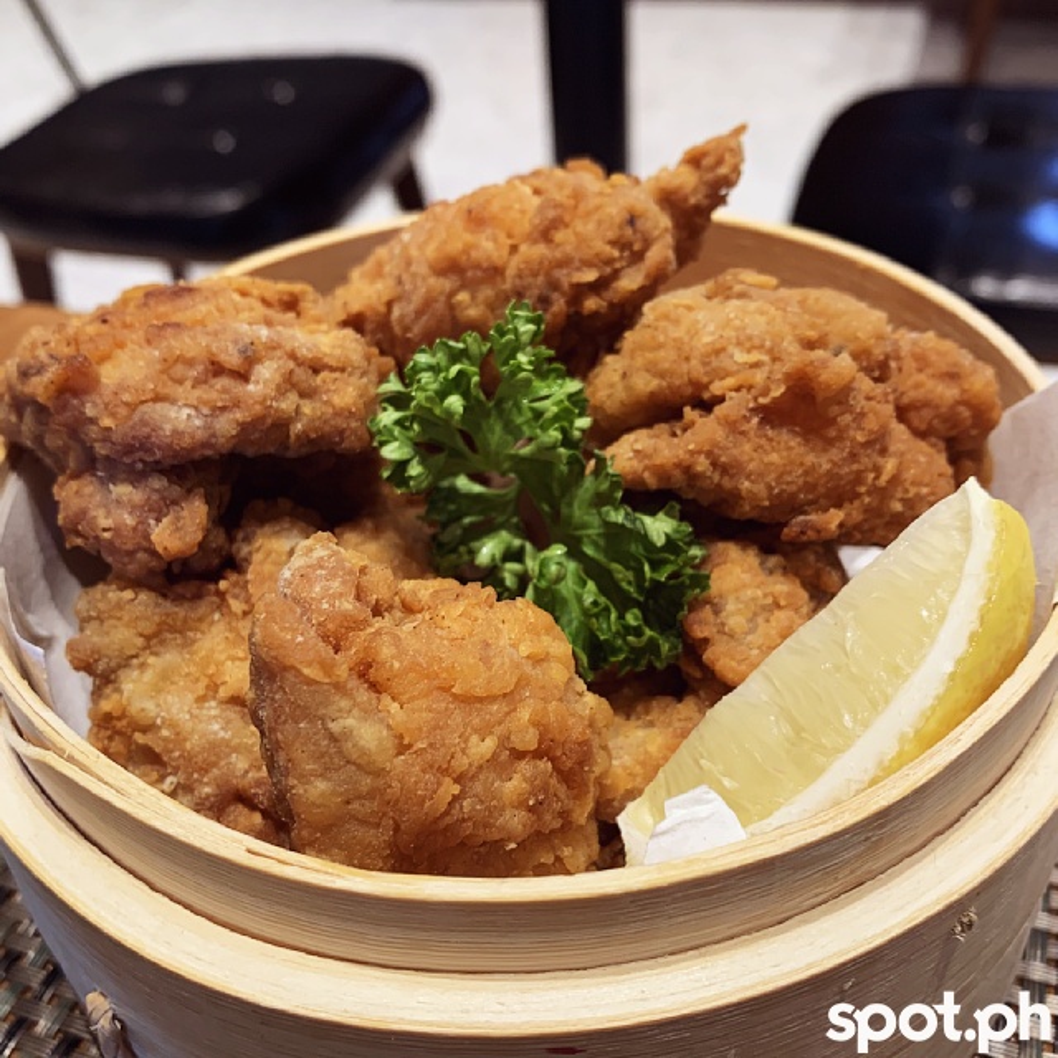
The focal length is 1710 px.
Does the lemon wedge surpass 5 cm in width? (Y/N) N
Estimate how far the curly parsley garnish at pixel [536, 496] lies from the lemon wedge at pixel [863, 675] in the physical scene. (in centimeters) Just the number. 6.5
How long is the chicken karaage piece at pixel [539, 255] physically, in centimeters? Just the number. 6.9
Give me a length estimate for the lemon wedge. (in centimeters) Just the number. 7.3
